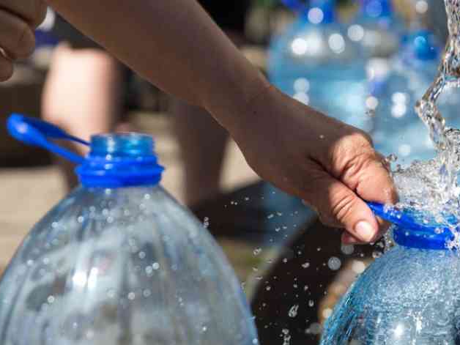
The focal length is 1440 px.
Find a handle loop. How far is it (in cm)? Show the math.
Pixel: (43, 135)
Endpoints: (7, 120), (84, 159)
Apparent span = sqrt((84 - 7)**2 + (159 - 120)**2) = 86 px
Actual span ~ 5.2 cm
Distance from the camera = focal length * actual span / apparent span = 1440 * 5.2 / 86 = 87.1 cm
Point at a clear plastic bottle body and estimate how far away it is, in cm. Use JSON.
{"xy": [119, 313], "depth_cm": 97.3}
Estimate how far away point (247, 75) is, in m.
0.804
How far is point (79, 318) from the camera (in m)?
0.957
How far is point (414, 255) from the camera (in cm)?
73.7
